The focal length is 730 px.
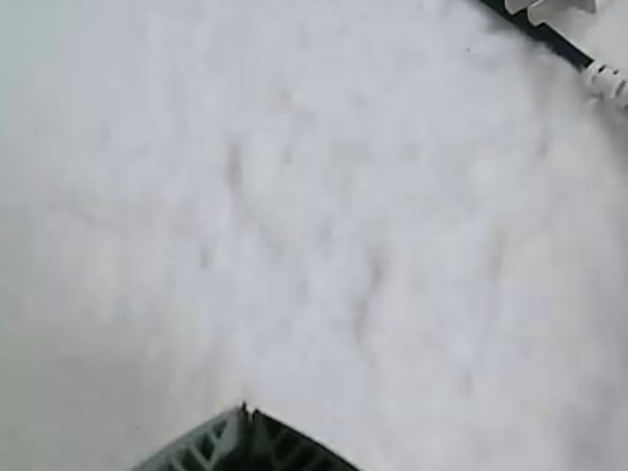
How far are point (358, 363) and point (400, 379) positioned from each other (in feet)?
0.034

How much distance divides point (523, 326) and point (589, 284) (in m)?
0.018

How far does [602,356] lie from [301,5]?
115 millimetres

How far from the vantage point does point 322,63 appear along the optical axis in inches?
7.64

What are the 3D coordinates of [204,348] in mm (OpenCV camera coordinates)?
(-27, 28, 177)

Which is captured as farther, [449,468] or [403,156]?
[403,156]

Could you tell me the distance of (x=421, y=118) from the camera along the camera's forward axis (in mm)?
187

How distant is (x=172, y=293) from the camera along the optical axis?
18.2 centimetres

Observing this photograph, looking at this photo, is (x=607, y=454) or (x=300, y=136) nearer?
(x=607, y=454)

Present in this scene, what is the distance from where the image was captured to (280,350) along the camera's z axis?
175 mm

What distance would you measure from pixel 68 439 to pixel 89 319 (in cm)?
3.0

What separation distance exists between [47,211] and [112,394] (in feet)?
0.171

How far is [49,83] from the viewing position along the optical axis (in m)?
0.202

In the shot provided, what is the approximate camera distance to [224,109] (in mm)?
194

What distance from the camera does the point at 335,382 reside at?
171 millimetres

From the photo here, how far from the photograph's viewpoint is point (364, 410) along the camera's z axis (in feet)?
0.555

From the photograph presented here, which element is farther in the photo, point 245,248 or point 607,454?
point 245,248

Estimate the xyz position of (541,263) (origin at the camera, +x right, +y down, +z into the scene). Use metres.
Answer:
(0.053, 0.007, 0.174)

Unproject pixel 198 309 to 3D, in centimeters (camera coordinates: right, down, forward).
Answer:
(-2.9, 1.8, 18.0)

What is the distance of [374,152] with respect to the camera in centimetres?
18.6

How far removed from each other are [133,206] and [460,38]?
93mm
